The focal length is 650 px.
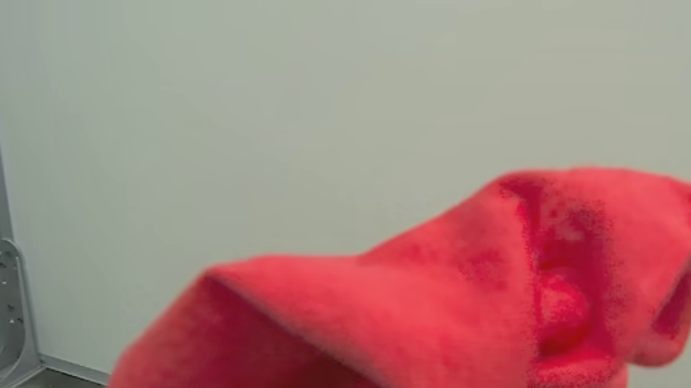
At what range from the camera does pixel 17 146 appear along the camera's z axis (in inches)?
31.20

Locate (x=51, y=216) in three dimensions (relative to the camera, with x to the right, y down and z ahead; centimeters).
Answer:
(-33.6, 3.0, 81.0)

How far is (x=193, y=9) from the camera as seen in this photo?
2.133ft

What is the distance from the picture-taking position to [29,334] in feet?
2.91

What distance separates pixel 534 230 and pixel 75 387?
98.1cm

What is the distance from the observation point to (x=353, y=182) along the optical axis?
644 millimetres

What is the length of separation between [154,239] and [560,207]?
2.353 feet

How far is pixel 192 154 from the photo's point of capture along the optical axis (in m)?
0.71

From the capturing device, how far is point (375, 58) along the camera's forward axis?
0.59 metres

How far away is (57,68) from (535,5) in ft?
1.64

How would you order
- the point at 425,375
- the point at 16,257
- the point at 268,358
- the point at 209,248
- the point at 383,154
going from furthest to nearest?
the point at 16,257
the point at 209,248
the point at 383,154
the point at 268,358
the point at 425,375

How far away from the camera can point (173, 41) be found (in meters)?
0.67

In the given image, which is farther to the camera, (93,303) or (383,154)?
(93,303)

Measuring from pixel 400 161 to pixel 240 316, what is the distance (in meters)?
0.53

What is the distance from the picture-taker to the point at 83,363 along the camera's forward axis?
876 millimetres

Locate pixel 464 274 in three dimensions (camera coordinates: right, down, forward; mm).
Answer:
(17, 11, 88)

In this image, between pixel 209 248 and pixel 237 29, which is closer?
pixel 237 29
